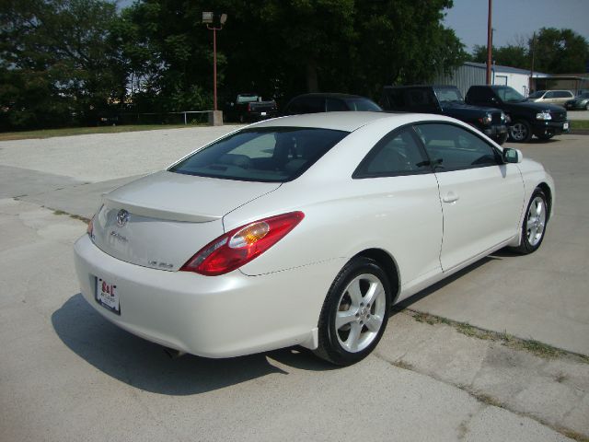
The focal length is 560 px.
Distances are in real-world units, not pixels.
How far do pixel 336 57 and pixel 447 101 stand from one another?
20086mm

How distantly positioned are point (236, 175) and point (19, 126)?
120 feet

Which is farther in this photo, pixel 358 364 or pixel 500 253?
pixel 500 253

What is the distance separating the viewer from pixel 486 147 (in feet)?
16.1

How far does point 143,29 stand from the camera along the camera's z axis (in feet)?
117

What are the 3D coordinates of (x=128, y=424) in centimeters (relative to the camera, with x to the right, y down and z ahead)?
(-85, 105, 288)

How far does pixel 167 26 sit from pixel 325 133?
34.3 meters

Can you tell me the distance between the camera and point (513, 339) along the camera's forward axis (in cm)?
372

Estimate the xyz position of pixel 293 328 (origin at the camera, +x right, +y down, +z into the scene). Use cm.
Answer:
(-1, 59, 306)

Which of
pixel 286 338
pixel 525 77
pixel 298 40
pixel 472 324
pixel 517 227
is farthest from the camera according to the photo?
pixel 525 77

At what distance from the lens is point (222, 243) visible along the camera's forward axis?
2.89 meters

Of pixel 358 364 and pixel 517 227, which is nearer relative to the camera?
pixel 358 364

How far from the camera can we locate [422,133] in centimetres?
427

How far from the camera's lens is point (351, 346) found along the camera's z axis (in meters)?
3.41

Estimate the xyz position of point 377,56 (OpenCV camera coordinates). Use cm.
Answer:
(500, -986, 3362)

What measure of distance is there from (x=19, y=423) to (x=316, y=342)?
162 centimetres

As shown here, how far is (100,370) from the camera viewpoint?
3.46 m

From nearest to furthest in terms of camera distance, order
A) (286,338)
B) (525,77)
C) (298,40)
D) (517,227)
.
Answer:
(286,338)
(517,227)
(298,40)
(525,77)

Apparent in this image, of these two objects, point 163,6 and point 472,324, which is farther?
point 163,6

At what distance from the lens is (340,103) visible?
577 inches

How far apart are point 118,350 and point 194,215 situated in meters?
1.31

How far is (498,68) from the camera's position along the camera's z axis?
52.8 meters

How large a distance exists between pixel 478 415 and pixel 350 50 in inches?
1275
